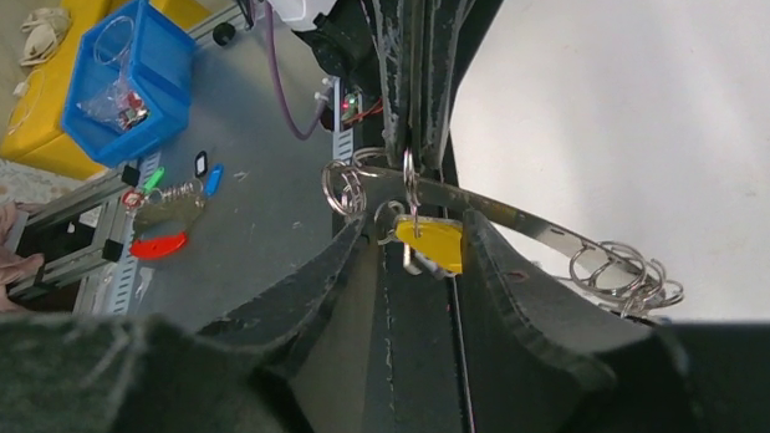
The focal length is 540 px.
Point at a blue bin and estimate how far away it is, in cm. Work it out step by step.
Location: (161, 44)
Edge pixels: (74, 138), (185, 32)
Span in pixels = sqrt((185 - 74)^2 + (138 - 32)^2) = 153 px
Physical span: about 24.5 cm
Distance from the camera = focal length * physical span / span in pixels = 540 * 24.5 / 153 = 86.5 cm
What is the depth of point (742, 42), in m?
0.454
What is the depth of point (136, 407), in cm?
3.1
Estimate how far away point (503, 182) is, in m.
0.508
